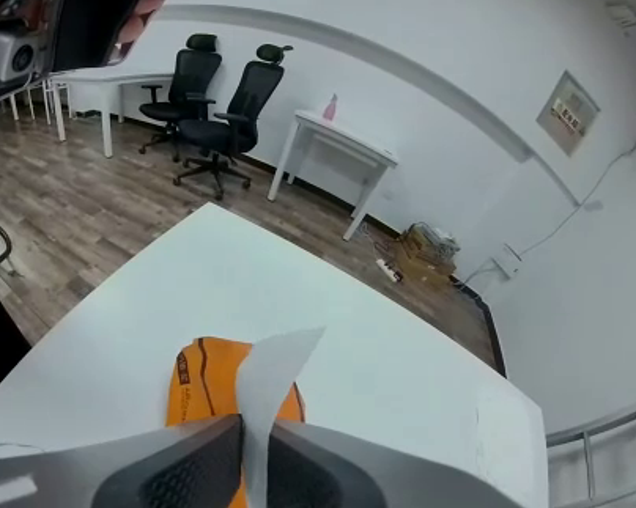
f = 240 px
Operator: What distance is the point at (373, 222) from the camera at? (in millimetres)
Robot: roughly 2278 mm
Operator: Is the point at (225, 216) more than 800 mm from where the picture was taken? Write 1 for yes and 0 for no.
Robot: 0
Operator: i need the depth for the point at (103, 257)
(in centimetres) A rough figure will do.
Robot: roughly 95 cm
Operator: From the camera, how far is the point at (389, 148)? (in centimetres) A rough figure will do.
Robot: roughly 183 cm
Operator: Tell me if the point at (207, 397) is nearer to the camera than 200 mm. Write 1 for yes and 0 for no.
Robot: 1
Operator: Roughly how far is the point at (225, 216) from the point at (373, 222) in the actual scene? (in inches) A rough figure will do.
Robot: roughly 79 in
